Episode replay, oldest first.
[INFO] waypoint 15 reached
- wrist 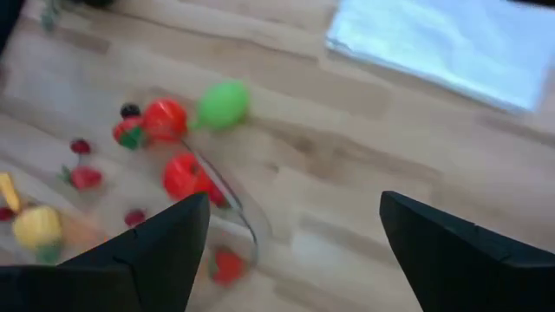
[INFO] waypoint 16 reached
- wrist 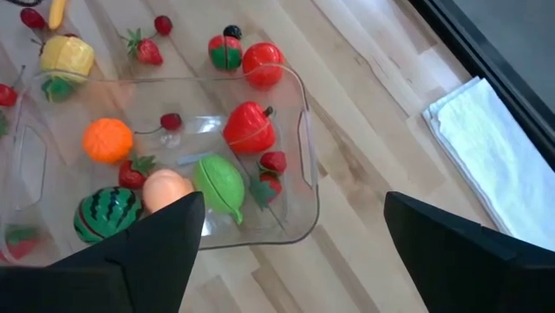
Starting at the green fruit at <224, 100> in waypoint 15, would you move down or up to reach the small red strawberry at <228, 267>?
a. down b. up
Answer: a
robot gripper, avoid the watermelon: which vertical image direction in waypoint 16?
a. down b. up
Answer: b
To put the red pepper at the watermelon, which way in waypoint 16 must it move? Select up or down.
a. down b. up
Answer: a
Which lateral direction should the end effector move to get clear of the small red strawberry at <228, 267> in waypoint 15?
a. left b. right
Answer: b
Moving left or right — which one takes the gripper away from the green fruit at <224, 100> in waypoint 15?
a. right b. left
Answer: a
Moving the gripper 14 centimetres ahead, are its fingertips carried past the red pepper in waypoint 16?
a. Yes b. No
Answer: b
